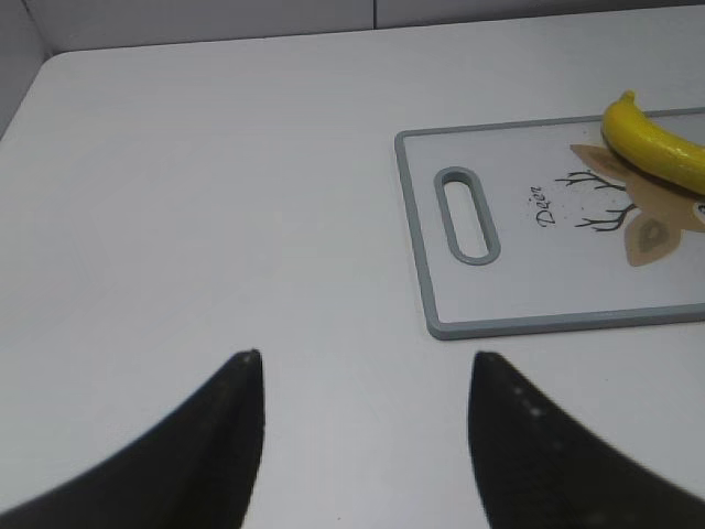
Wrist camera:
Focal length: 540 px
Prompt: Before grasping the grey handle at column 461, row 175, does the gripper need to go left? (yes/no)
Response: No.

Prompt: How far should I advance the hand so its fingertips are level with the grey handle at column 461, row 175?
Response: 37.4 centimeters.

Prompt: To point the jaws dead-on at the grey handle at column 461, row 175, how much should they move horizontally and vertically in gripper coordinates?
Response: 9.0 centimeters to the right; 3.6 centimeters down.

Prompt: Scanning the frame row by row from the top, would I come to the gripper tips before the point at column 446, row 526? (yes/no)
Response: Yes.

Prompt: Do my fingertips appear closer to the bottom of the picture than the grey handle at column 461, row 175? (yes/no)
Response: Yes.

